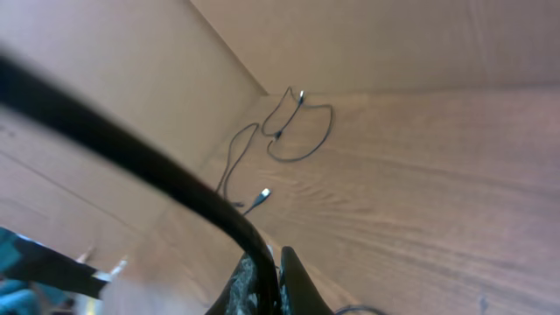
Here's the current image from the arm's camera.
distance from the surface at (479, 199) to the surface at (92, 79) is roughly eighty-nine centimetres
In camera coordinates, the surface at (92, 79) has a depth of seventy-six centimetres.
The distance separating the surface at (254, 257) and the surface at (125, 199) is roughly ninety centimetres.
Measured in 3D, the distance from the surface at (230, 264) to the surface at (176, 232) is twenty-nine centimetres.
Of the surface at (230, 264) and the surface at (176, 232), the one with the larger depth is the surface at (176, 232).
Between the surface at (479, 199) and the surface at (125, 199), the one more in the foreground is the surface at (479, 199).
